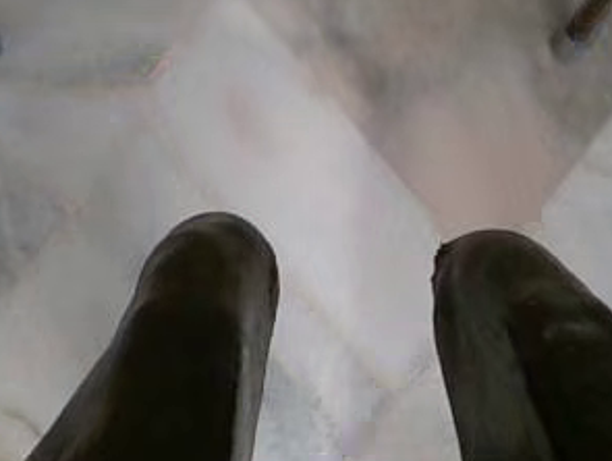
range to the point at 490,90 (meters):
0.694
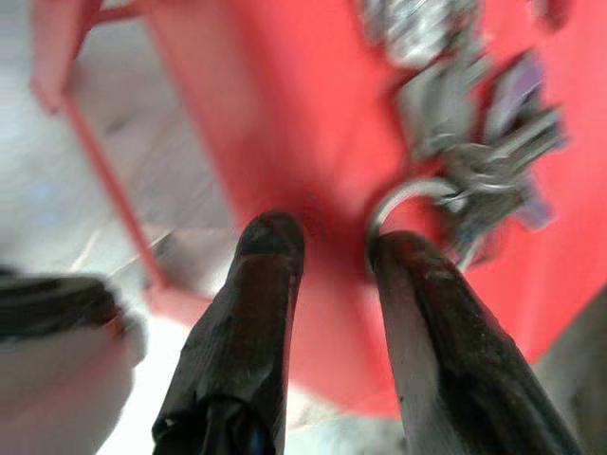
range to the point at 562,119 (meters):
0.130
